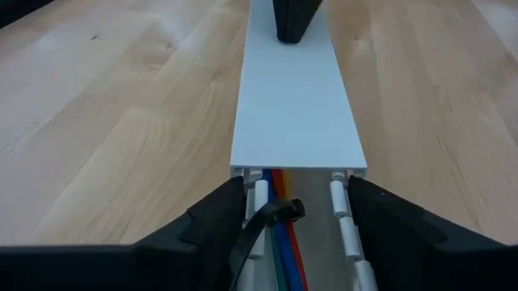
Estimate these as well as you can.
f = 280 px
Query: Should the gripper move to the right or to the left in order to line up with the ziptie at (272, 219)? Return JSON.
Result: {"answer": "left"}
Query: Avoiding the white duct at (297, 95): gripper up or down in frame? Return JSON.
Result: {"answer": "down"}
Query: Moving the ziptie at (272, 219) toward the white duct at (297, 95): up or down, as seen in the picture? Return JSON.
Result: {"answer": "up"}
